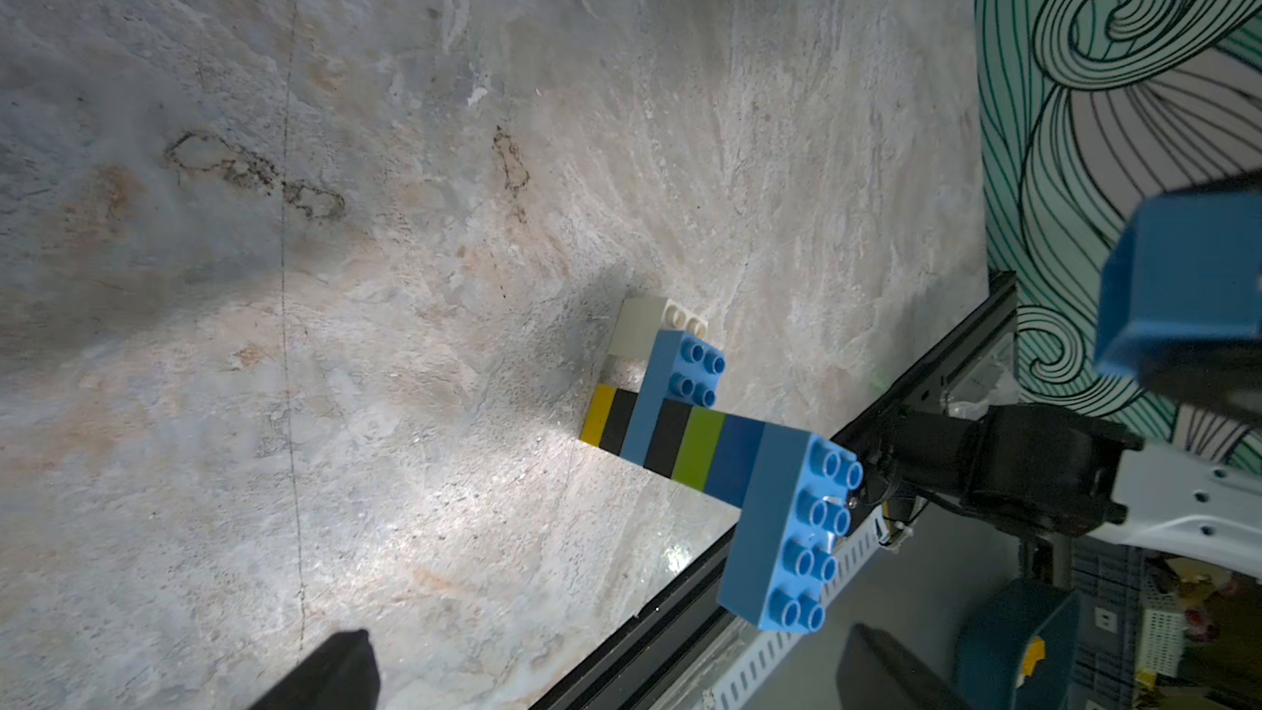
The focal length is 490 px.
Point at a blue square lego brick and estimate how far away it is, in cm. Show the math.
Position in the image: (806, 473)
Edge pixels: (740, 518), (830, 543)
Span in the image = √((830 - 740)² + (543 - 518)²) = 93 px
True span ≈ 3.3 cm
Distance = focal length × true span / span in the image = 490 × 3.3 / 93 = 17.4 cm
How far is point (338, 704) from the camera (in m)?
0.083
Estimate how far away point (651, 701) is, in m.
0.321
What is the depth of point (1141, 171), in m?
0.486
